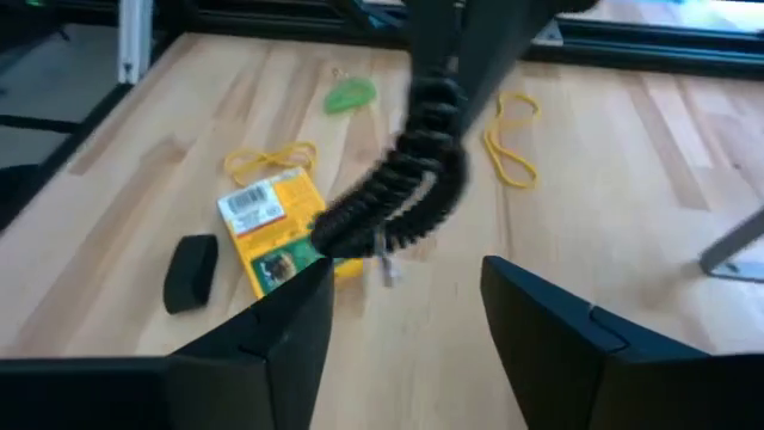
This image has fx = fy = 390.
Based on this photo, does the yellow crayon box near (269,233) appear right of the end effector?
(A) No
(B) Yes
(A)
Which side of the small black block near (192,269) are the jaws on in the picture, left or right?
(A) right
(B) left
(A)
